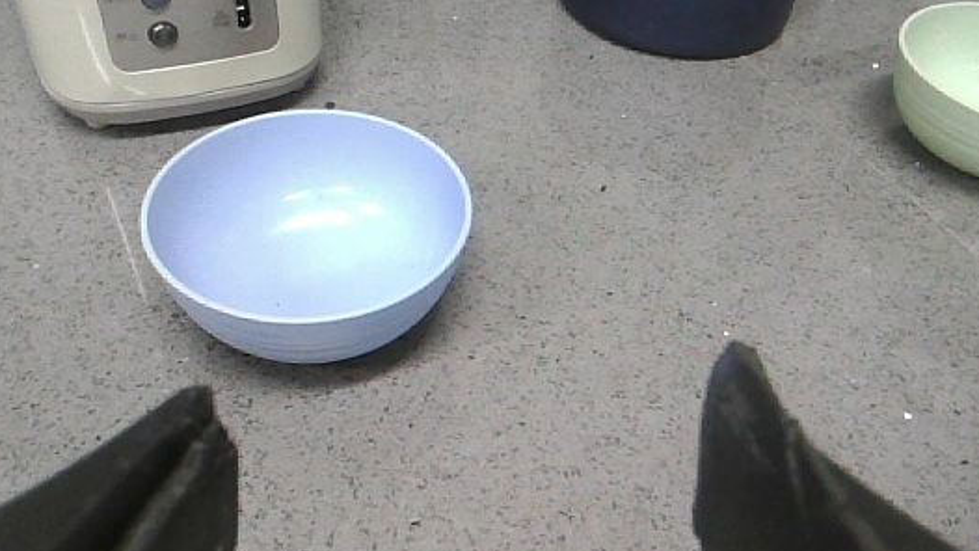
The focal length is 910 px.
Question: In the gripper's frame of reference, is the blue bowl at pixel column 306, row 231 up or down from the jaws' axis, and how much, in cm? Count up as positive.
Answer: -6.7

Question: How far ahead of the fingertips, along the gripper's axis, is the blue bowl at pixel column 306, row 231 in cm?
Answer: 31.0

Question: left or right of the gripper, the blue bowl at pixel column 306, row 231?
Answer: left

